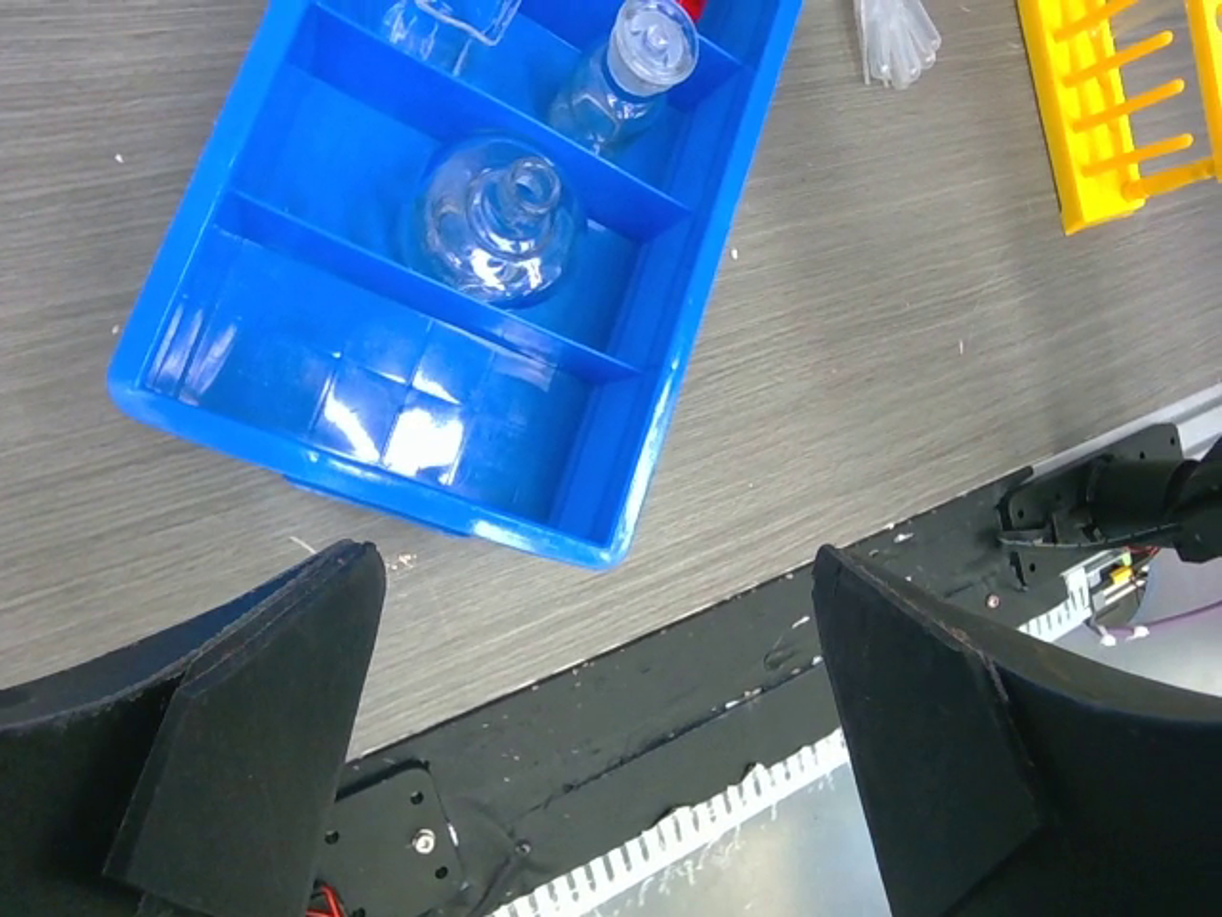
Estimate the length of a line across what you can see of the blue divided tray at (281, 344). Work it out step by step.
True size: about 19.8 cm
Opposite edges: (212, 135), (709, 293)
Apparent size = sqrt((709 - 212)^2 + (293 - 135)^2) = 522 px
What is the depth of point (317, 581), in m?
0.117
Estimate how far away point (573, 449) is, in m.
0.388
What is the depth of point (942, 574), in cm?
50.0
